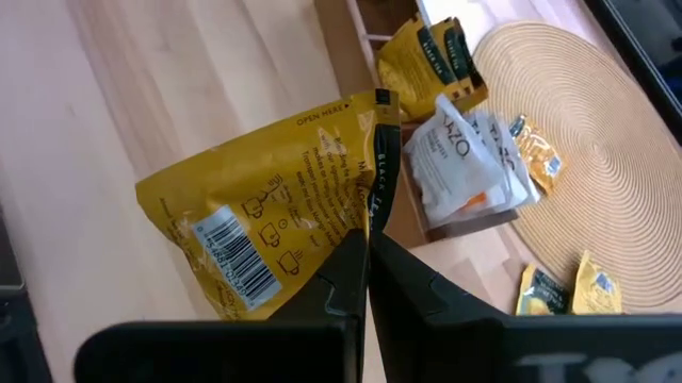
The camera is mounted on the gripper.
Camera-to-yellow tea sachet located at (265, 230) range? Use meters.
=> The yellow tea sachet located at (265, 230) sits about 0.111 meters away.
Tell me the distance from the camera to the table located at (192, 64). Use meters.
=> 0.252 meters from the camera.
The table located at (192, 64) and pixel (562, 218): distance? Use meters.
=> The distance is about 0.361 meters.
